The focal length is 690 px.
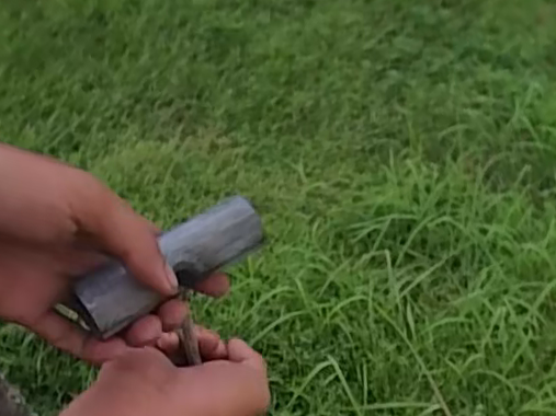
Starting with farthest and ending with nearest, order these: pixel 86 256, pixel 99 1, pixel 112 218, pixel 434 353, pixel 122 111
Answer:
1. pixel 434 353
2. pixel 122 111
3. pixel 99 1
4. pixel 86 256
5. pixel 112 218

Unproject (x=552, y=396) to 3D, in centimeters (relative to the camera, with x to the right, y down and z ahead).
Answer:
(101.4, 70.0, 258.0)

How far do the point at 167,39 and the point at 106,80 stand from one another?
24.6cm

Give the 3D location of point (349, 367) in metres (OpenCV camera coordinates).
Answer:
(0.258, 0.577, 2.507)

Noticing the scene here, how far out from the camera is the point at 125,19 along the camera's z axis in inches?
81.09

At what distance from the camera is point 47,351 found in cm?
224.3

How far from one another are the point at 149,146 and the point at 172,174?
0.564ft

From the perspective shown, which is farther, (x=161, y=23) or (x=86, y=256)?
(x=161, y=23)

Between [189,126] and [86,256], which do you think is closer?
[86,256]

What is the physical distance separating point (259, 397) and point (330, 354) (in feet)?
7.06

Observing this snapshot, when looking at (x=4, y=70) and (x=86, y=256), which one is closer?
(x=86, y=256)

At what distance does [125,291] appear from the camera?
33.0cm

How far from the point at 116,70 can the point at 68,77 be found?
158 millimetres

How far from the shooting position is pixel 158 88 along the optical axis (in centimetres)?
250.3

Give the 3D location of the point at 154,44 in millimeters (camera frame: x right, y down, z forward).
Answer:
(-416, -550, 2310)

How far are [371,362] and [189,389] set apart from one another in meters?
2.27

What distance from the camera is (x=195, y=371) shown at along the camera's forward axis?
38.3 cm

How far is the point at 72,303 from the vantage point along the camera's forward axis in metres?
0.33

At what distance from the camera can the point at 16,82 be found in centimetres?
220.0

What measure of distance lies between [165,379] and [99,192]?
126 mm

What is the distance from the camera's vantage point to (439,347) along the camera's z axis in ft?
8.87

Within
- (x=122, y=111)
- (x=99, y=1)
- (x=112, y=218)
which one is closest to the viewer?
(x=112, y=218)

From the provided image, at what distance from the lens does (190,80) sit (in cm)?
270.9
